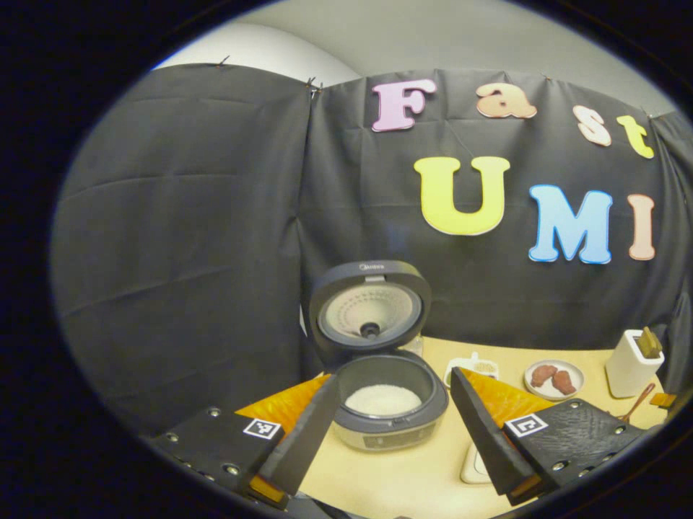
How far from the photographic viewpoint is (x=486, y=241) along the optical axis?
0.705 metres

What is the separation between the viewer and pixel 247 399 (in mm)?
809

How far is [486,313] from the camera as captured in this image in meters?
0.726

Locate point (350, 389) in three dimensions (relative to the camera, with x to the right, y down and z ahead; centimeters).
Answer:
(-0.6, 34.5, 46.6)

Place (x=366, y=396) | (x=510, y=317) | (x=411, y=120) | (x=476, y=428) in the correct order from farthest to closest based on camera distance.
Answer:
(x=411, y=120) > (x=510, y=317) > (x=366, y=396) > (x=476, y=428)

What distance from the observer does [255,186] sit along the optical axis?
898 millimetres

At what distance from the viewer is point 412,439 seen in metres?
0.288

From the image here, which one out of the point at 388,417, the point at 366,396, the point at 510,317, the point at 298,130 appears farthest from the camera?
the point at 298,130

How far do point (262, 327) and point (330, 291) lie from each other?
68.1cm

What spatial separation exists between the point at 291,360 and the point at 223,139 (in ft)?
3.848

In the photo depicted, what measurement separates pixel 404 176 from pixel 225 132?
2.661 feet

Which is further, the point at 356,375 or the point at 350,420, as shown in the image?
the point at 356,375

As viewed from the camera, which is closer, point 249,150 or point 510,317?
point 510,317

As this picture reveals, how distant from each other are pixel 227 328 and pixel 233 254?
330mm

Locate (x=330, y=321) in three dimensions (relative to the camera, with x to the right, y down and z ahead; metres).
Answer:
(-0.038, 0.147, 0.470)

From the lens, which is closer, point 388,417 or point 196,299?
point 388,417

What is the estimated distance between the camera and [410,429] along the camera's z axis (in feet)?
0.894

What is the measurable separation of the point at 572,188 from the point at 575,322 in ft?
1.924

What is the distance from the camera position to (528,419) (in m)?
0.048

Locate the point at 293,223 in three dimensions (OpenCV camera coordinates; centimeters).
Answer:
(-25.4, -18.9, 105.9)

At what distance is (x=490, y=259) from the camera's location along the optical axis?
0.703m

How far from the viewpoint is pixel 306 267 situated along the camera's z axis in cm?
108.7

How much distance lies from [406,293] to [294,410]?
15.25 inches
